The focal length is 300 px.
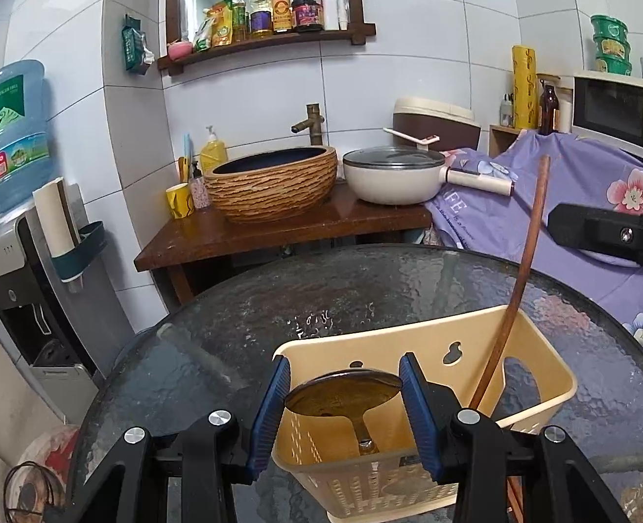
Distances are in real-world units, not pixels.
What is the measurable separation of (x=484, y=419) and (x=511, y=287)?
1.417 ft

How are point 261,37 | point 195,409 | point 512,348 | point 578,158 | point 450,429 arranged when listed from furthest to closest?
point 261,37 > point 578,158 > point 195,409 > point 512,348 > point 450,429

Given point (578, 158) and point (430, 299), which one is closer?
point (430, 299)

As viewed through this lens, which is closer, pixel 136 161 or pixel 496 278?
pixel 496 278

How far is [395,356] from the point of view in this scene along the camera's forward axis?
0.16m

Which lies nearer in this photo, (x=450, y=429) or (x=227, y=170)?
(x=450, y=429)

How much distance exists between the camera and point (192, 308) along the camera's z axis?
471 millimetres

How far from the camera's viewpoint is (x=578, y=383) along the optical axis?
230mm

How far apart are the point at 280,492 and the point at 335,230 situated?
1.917ft

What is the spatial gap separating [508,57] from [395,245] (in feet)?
3.68

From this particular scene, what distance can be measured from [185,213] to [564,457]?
1066 millimetres

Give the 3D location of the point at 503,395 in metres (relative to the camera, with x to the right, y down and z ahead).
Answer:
(0.191, 0.139, 0.252)

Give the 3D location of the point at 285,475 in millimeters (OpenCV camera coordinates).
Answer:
(-36, 188, 217)

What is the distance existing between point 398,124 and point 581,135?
0.64 meters

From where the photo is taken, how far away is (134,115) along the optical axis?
707 mm

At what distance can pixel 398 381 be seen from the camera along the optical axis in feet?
0.39

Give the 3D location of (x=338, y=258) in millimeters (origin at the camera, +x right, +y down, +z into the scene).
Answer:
(31, -6, 561)

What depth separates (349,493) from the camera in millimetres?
116

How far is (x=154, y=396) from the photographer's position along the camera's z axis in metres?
0.31

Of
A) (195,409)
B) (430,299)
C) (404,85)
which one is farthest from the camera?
(404,85)

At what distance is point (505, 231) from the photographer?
0.65 m

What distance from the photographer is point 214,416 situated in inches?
2.94

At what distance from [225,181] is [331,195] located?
13.36 inches
